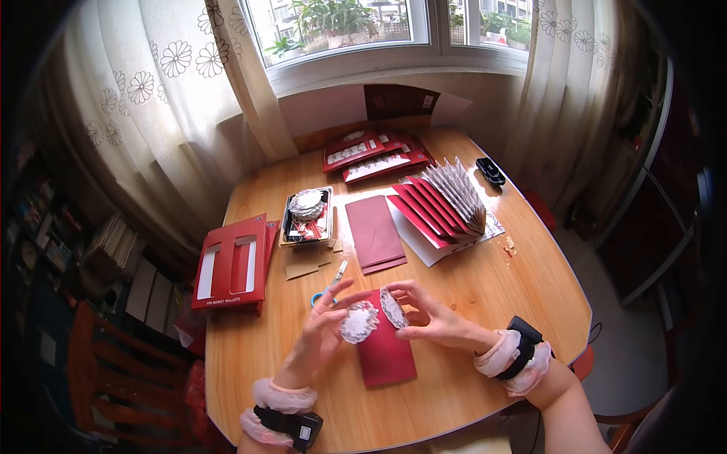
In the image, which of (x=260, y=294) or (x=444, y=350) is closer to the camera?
(x=444, y=350)

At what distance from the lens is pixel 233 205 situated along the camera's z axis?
67.0 cm

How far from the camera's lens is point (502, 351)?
25.4cm

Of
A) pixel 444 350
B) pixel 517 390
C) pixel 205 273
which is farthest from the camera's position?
pixel 205 273

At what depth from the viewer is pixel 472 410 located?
0.26 m

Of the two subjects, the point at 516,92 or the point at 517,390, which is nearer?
the point at 517,390

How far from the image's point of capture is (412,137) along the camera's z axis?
2.296ft

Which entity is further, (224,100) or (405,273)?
(224,100)

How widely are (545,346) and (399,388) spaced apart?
10.01 inches

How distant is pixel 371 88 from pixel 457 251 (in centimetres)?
52.3

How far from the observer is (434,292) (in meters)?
0.41

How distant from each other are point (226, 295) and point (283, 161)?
529mm

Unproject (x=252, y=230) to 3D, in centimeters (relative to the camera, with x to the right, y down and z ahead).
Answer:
(-25.2, 1.0, 50.8)

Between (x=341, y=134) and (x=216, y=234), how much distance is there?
51.5 cm

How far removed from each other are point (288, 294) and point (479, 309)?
14.95 inches

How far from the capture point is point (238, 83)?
1.594 feet

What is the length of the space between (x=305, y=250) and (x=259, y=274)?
0.12m

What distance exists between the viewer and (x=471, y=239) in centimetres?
46.6

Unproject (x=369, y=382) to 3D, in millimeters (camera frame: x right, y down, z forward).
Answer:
(18, 257, 322)

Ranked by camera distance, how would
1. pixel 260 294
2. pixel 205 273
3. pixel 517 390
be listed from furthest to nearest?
pixel 205 273, pixel 260 294, pixel 517 390

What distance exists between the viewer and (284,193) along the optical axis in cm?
65.8

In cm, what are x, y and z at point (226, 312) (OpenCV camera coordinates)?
(-29.3, 19.0, 43.0)

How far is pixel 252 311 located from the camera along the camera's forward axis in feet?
1.39
